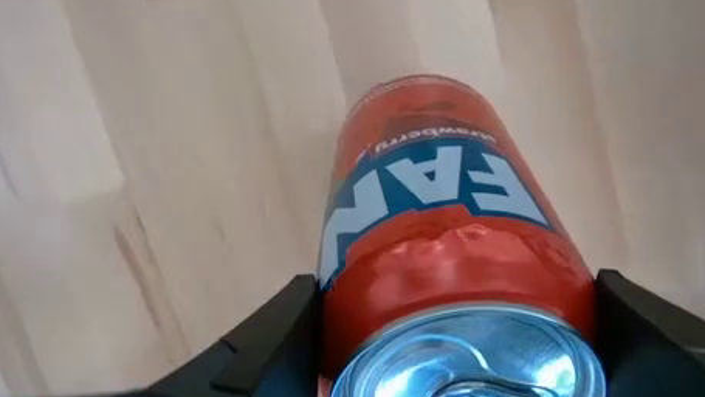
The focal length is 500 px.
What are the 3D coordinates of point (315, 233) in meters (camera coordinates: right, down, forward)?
(-0.022, 0.021, 0.309)

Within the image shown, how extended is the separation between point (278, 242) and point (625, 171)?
21.4 cm

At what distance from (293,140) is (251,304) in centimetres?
10.4

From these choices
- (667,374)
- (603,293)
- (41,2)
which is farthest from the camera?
(41,2)

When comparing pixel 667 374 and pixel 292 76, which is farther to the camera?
pixel 292 76

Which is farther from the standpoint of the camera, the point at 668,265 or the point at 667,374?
the point at 668,265

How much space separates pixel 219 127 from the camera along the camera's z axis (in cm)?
30.8

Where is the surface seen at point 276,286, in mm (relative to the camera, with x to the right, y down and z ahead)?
(-46, 54, 314)

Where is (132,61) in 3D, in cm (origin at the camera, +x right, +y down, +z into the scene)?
(-12.6, -7.9, 30.9)

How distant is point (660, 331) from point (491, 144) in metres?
0.061

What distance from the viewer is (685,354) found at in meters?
0.067

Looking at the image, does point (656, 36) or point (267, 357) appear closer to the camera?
point (267, 357)

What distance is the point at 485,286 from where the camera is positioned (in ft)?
0.264

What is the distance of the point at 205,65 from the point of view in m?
0.306

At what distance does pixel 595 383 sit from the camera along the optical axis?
86 millimetres

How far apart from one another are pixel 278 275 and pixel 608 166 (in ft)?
0.691

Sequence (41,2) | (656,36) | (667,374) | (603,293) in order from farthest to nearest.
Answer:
(41,2), (656,36), (603,293), (667,374)

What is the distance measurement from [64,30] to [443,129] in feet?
0.903

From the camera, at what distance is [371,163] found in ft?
0.397

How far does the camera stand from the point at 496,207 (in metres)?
0.094

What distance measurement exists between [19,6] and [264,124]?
0.503 feet

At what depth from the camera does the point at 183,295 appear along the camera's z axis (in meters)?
0.320

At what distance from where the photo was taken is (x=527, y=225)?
3.57 inches
